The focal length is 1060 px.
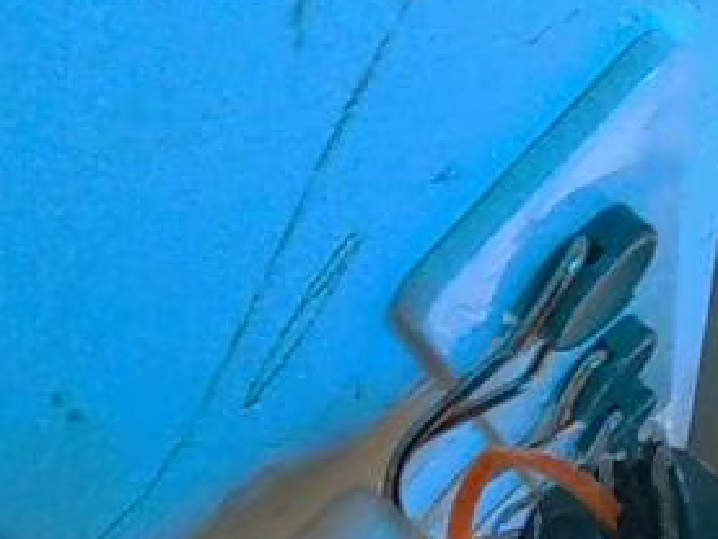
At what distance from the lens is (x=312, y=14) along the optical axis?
0.063 meters

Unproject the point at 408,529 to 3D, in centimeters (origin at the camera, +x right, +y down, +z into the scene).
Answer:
(0.6, 3.4, 13.5)

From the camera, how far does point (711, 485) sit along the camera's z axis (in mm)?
92

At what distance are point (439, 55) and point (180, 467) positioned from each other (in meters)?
0.042

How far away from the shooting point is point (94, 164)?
2.34 inches

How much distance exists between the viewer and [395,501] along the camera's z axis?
127mm

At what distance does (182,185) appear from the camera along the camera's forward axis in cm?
6.5

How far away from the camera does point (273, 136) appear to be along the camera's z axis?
68 mm

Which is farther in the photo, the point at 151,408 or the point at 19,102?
the point at 151,408

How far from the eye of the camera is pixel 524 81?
8.8 centimetres

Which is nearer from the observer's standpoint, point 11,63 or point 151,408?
point 11,63

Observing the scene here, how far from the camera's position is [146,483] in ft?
0.292

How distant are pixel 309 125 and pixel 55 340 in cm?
2.1

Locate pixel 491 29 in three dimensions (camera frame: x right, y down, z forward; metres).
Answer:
(0.010, -0.018, 0.078)

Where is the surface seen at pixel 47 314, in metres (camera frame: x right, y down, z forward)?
(-0.018, 0.003, 0.065)

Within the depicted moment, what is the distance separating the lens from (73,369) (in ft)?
0.232

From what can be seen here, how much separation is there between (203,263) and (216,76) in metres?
0.015

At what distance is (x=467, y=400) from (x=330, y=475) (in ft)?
0.060

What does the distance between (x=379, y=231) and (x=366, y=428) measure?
37 mm

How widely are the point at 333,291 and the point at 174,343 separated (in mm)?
17
